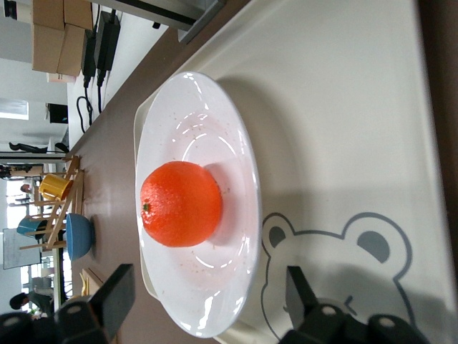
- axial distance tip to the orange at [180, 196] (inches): 2.1
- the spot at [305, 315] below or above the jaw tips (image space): below
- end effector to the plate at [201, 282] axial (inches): 3.8
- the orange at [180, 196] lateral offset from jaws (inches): 1.1 to the left
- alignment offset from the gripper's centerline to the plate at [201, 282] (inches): 0.7 to the left, then 2.3 down
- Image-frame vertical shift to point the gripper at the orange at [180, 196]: up
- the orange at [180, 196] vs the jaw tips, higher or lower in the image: higher
